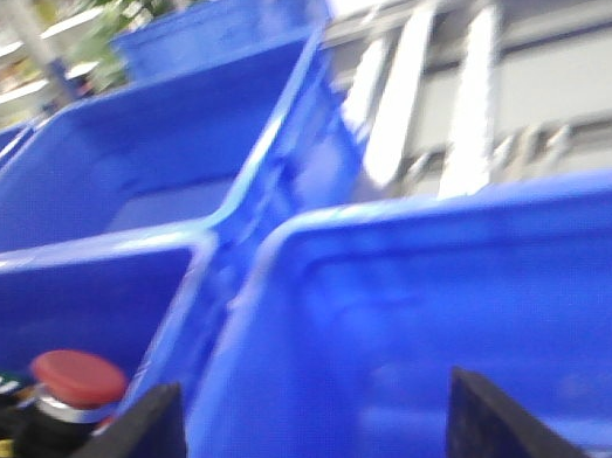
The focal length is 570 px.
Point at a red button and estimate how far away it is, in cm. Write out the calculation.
Pixel: (78, 377)
Opposite edges: (32, 368), (125, 391)
Size in the image = √((125 − 32)² + (391 − 368)²) = 96 px
Actual size ≈ 3.7 cm
Depth = focal length × actual size / size in the image = 570 × 3.7 / 96 = 22.0 cm
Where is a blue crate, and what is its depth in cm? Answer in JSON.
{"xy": [538, 286], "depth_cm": 35.4}
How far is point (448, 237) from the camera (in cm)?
34.3
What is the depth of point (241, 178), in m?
0.46
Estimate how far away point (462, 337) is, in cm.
41.2
